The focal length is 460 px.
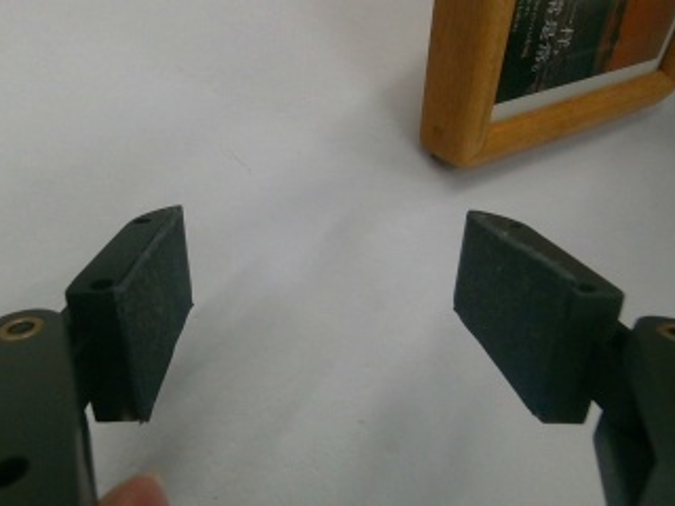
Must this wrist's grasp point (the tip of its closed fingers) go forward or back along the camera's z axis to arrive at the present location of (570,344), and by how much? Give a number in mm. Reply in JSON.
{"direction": "back", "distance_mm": 32}

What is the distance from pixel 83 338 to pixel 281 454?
6.3cm

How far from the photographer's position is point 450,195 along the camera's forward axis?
167mm

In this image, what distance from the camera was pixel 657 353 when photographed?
0.218 feet

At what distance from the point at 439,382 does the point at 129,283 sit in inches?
3.66

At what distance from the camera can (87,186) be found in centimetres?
13.3

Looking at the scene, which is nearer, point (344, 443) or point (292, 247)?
point (344, 443)

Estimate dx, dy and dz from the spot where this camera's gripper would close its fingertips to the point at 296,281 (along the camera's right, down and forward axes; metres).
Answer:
(-0.007, 0.013, 0.028)

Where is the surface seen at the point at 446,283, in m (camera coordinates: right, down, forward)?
(0.034, 0.010, 0.149)

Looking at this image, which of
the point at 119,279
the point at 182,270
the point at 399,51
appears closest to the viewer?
the point at 119,279

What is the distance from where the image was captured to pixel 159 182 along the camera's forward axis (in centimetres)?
14.1

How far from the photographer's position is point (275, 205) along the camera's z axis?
147 mm

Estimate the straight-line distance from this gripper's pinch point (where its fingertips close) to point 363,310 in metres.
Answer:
0.04

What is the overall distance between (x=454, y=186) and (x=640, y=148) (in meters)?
0.10

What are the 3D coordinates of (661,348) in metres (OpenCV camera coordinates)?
(0.044, 0.013, 0.067)

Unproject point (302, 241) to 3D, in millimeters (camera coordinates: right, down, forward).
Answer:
(-11, -4, 143)

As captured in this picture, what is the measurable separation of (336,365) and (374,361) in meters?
0.01

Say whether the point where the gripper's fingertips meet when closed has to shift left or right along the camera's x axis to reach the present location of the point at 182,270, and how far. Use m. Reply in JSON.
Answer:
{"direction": "left", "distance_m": 0.027}

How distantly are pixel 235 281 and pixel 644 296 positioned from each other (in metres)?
0.14

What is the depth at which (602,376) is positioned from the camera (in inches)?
2.95

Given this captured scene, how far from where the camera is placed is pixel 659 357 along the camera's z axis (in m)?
0.07

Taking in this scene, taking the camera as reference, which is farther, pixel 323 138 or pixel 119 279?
pixel 323 138

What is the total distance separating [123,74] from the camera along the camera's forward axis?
15.8 cm

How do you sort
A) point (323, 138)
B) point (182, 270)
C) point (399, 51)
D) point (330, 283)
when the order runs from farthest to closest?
point (399, 51) → point (323, 138) → point (330, 283) → point (182, 270)

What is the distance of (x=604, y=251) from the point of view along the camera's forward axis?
172 mm

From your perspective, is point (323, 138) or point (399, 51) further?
point (399, 51)
